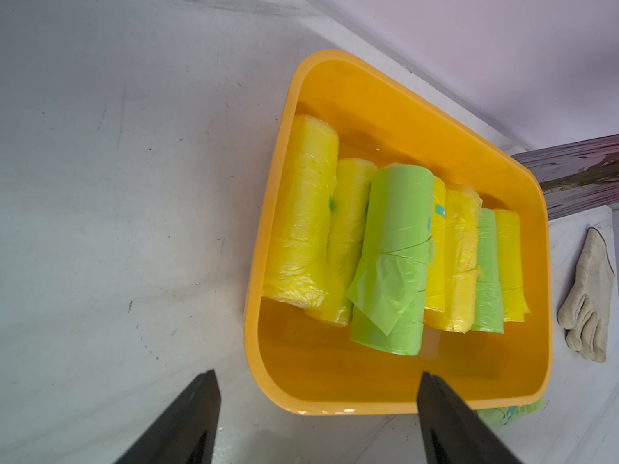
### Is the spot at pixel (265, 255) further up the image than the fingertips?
yes

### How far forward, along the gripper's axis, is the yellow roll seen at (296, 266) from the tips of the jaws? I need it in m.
0.099

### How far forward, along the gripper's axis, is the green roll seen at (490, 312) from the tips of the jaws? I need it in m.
0.168

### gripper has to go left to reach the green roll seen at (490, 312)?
no

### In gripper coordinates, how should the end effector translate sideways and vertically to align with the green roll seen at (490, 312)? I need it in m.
0.173 to the right, then 0.117 down

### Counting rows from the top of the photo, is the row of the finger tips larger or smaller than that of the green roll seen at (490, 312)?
larger

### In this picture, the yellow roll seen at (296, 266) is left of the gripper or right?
left

